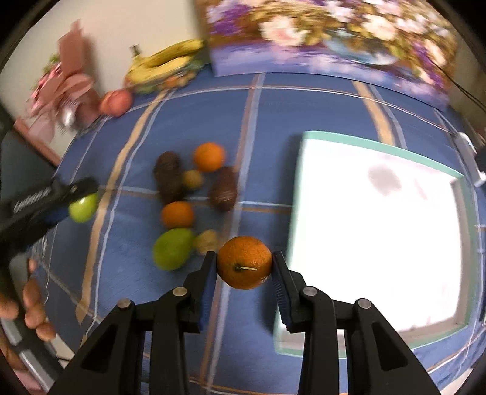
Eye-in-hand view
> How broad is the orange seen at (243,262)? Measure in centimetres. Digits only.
3.1
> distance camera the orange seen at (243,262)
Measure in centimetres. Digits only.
9.8
